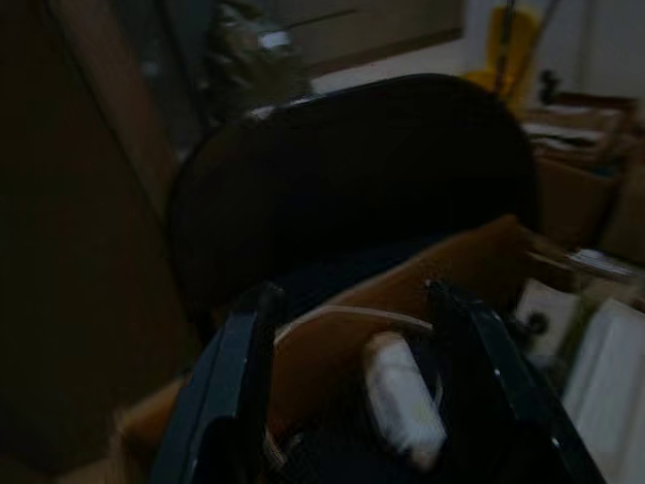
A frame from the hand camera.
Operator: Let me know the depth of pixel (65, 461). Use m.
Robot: The camera is 0.911 m from pixel (65, 461).
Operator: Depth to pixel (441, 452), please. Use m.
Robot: About 0.327 m.
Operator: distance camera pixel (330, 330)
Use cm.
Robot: 39.3 cm or so.
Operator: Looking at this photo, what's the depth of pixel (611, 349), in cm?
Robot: Roughly 31.9 cm.
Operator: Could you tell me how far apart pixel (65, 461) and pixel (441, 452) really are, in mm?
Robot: It's about 946 mm.
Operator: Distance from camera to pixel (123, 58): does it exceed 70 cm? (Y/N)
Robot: N
